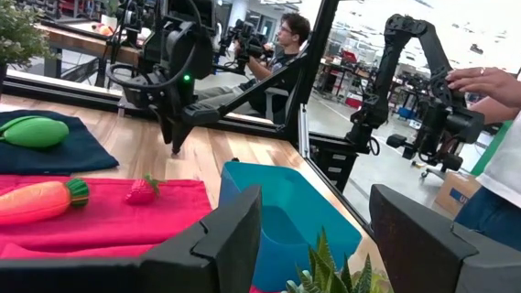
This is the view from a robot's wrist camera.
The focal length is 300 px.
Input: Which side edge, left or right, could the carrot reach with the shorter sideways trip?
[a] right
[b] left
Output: b
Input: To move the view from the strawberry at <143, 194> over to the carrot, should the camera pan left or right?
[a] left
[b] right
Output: a
